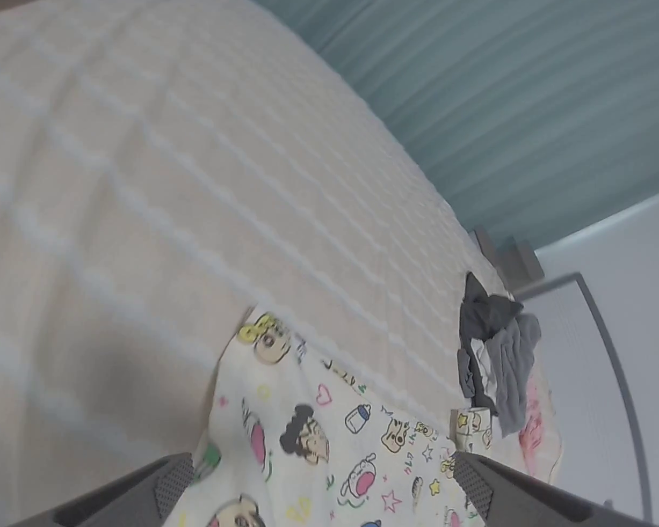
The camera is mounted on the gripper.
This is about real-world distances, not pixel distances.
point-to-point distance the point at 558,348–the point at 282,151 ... 1.503 meters
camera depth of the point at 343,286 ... 0.353 meters
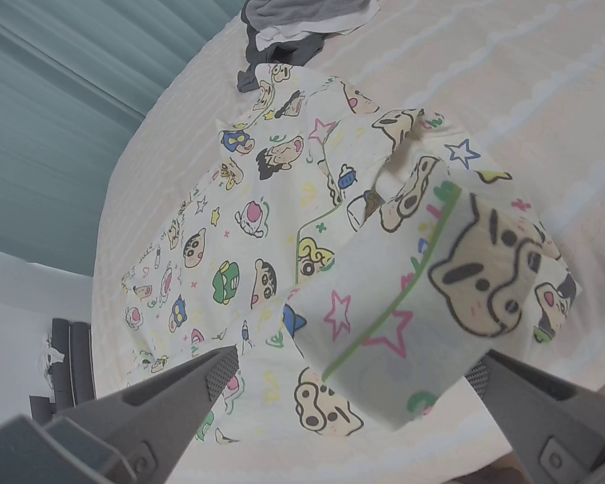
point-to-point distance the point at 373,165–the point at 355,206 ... 0.032 meters
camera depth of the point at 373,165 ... 0.151 meters
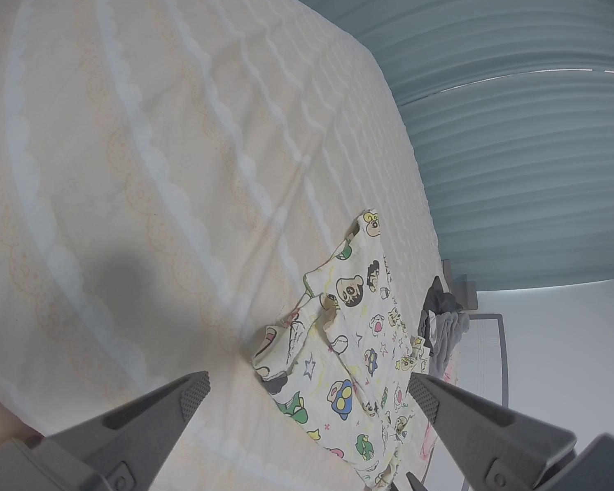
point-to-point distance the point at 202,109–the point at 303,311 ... 0.198 meters
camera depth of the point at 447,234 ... 1.528 meters
